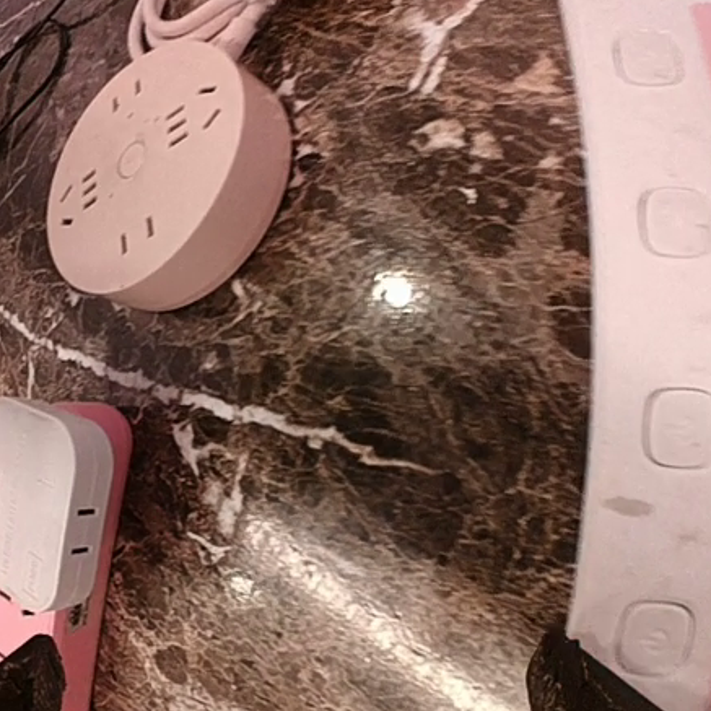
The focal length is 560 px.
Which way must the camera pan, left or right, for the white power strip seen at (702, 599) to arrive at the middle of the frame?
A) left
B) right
B)
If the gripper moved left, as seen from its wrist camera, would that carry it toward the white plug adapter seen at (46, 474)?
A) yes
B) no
A)
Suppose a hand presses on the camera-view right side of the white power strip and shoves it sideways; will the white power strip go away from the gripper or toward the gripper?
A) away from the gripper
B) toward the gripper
B)
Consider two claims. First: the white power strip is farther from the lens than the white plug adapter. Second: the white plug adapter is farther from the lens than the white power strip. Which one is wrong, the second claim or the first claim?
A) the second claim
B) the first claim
B)
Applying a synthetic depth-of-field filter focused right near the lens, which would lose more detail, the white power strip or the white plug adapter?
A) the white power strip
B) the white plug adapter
B)
